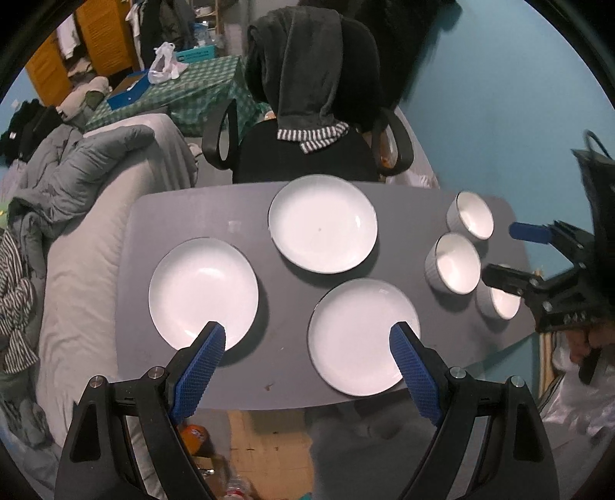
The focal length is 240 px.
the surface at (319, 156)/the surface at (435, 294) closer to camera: surface at (435, 294)
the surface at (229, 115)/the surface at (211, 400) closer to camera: surface at (211, 400)
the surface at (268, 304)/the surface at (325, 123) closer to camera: surface at (268, 304)
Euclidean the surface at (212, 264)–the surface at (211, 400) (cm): 20.6
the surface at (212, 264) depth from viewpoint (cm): 33.2
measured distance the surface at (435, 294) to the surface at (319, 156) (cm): 55.2
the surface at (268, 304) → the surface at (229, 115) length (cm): 65.7
